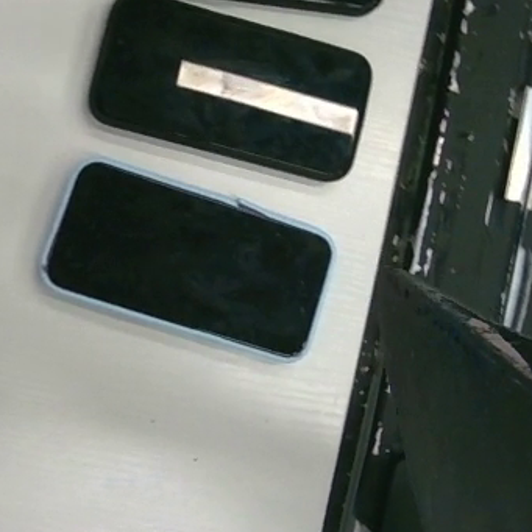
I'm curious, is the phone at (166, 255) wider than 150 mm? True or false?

false

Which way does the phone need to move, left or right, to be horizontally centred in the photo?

right

